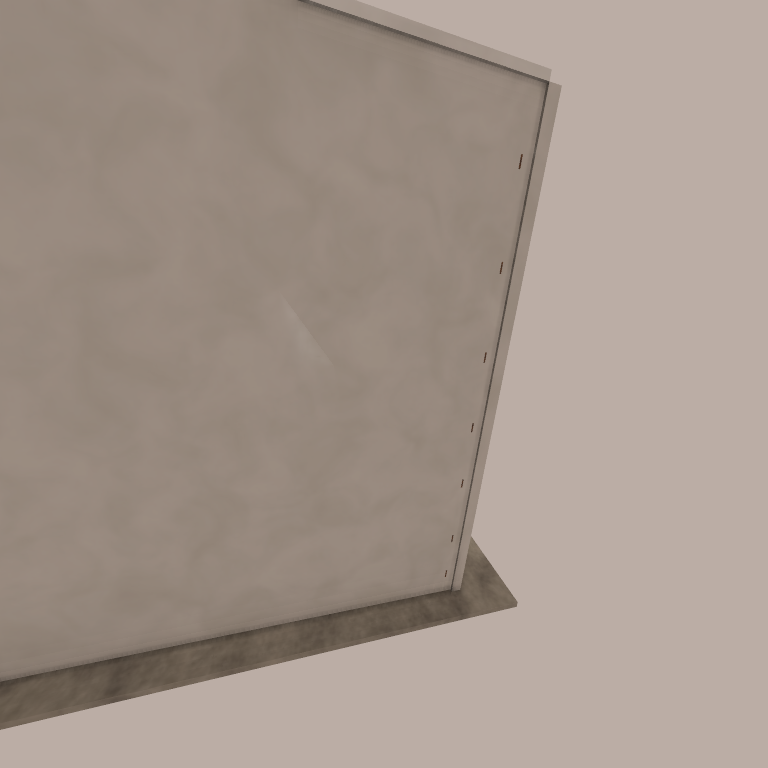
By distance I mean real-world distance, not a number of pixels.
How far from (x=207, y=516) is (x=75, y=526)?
2.054 feet

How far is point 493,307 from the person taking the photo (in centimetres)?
193.9

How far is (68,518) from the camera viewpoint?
1638 millimetres

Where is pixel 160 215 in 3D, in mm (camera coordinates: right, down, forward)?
(-979, -738, 1367)

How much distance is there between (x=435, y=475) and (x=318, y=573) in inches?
42.16

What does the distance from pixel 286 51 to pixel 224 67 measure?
0.876 feet

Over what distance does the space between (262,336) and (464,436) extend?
145.2cm

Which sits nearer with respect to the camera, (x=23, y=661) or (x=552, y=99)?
(x=552, y=99)

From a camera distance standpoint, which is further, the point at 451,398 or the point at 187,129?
the point at 451,398

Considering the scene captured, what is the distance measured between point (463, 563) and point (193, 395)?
7.673ft

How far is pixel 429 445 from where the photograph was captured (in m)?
2.12

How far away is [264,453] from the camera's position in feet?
5.98

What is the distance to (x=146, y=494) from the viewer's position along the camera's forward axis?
1.71 m

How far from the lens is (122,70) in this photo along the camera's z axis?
3.952ft

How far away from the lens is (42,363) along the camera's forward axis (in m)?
1.41

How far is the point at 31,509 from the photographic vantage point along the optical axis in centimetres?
157.8

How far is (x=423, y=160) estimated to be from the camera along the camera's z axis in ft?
5.20

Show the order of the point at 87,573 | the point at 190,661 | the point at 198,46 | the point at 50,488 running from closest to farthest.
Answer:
the point at 198,46, the point at 50,488, the point at 87,573, the point at 190,661

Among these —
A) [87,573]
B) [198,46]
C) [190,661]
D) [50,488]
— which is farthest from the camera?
[190,661]

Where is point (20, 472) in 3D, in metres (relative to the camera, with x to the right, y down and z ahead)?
(-1.765, 0.430, 1.516)

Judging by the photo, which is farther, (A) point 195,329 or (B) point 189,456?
(B) point 189,456

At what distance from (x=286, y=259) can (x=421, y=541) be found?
2.13 meters

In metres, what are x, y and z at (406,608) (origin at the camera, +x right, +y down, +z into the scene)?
(0.175, 1.746, 2.427)
